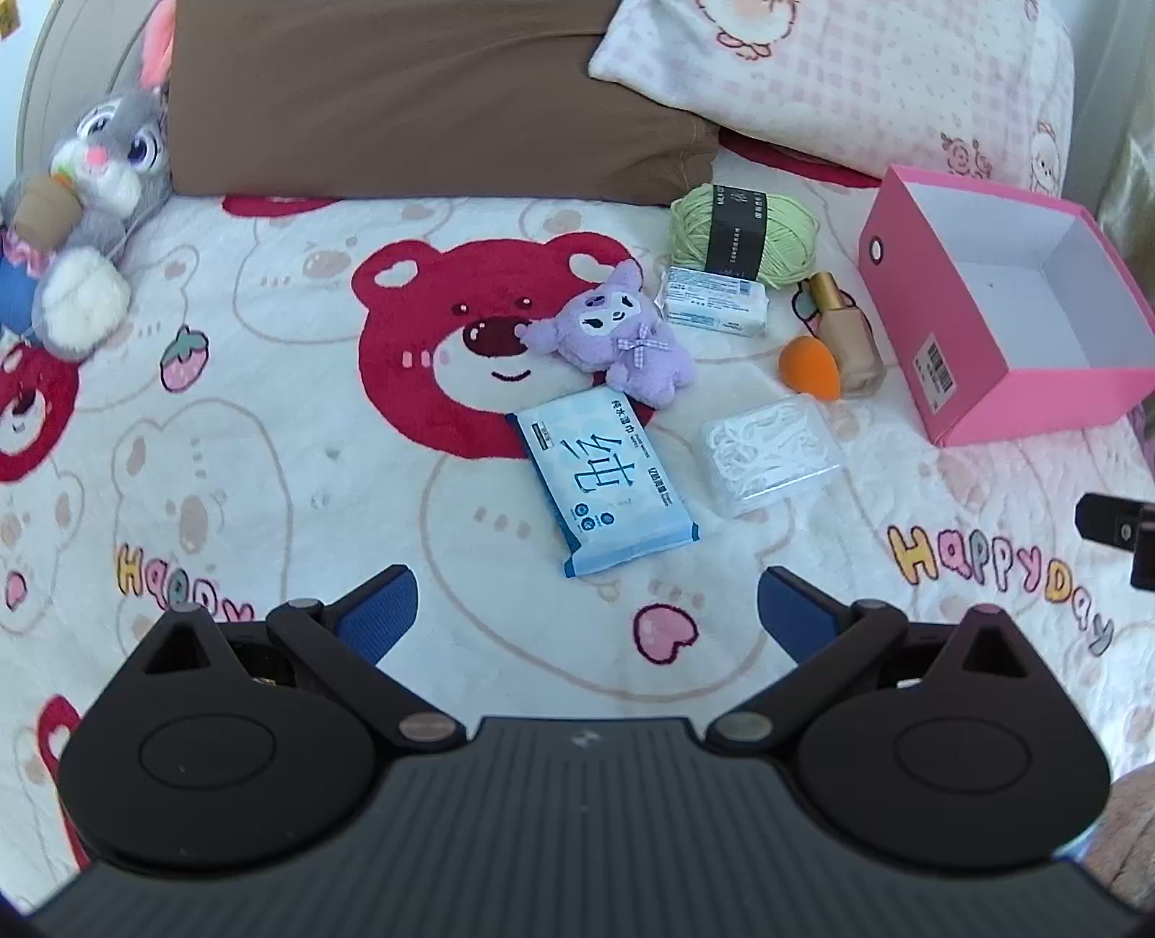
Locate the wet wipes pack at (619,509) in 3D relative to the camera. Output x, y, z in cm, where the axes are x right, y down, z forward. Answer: (2.2, 3.8, 31.6)
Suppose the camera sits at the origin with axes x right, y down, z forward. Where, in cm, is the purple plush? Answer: (2.0, -8.0, 36.1)
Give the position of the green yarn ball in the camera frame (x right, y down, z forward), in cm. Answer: (15.9, -16.3, 36.4)
